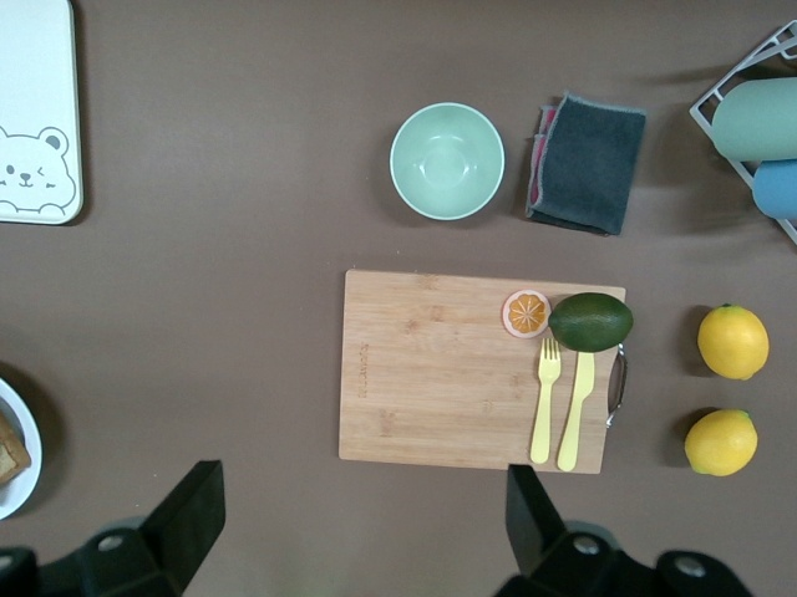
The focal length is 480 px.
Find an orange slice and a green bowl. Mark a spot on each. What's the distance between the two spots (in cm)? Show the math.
Orange slice: at (527, 310), depth ~ 56.4 cm
Green bowl: at (446, 152), depth ~ 54.3 cm
Difference in the image plane ~ 20.3 cm
Depth difference = 56.4 - 54.3 = 2.1 cm
Distance = sqrt(difference in the image plane**2 + depth difference**2) = sqrt(20.3**2 + 2.1**2) = 20.4 cm
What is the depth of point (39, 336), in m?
0.60
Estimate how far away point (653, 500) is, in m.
0.62
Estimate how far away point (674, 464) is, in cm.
61.0
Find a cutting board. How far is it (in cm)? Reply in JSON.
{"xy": [441, 388], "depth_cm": 58.6}
